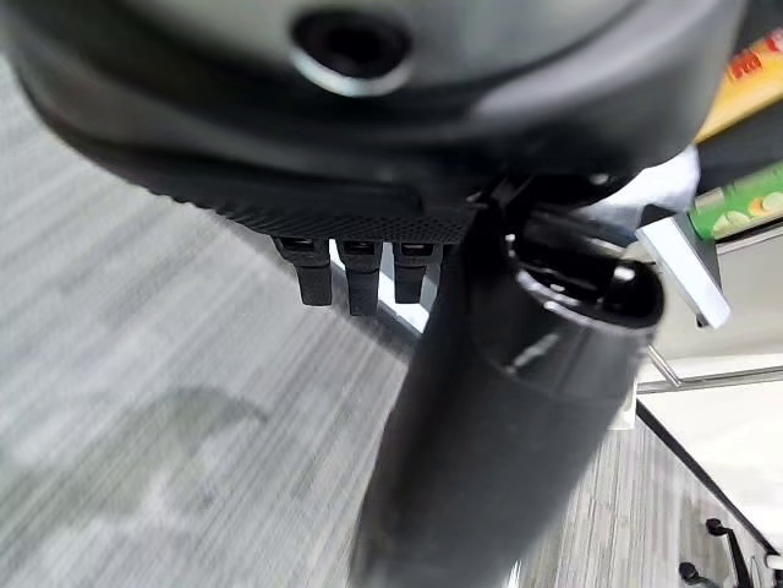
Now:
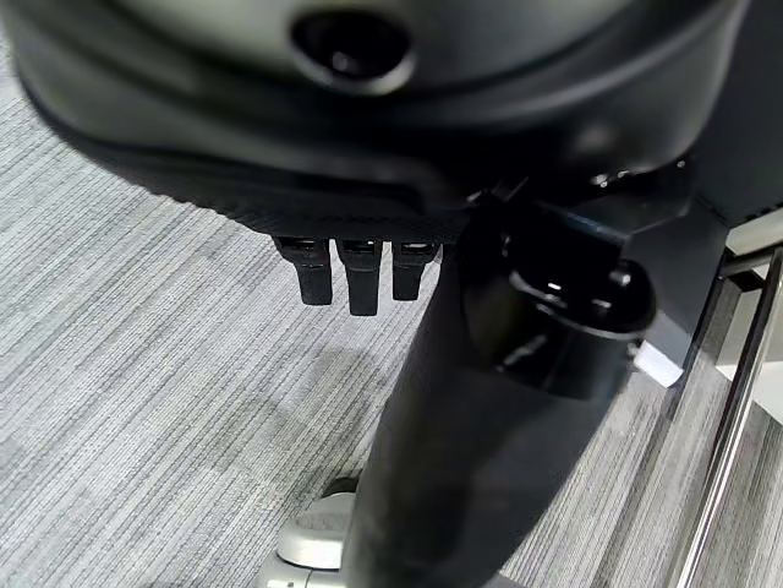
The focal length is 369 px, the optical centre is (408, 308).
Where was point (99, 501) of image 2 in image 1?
out of view
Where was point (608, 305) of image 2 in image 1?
on the gripper
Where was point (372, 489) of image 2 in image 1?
on the gripper
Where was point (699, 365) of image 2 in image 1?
hidden
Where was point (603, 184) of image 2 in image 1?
on the gripper
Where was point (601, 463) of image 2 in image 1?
hidden
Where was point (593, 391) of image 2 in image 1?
on the gripper
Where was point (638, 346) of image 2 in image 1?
on the gripper
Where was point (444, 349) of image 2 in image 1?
on the gripper
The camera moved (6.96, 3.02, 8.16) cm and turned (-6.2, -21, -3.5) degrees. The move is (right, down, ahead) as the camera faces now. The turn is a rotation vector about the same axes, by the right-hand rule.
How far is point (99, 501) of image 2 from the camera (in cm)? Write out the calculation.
In image 1: out of view, so can't triangulate
Depth ≈ 47.1 cm
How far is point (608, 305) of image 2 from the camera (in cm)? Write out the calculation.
In image 1: it moves with the camera, so can't triangulate
Depth ≈ 5.7 cm
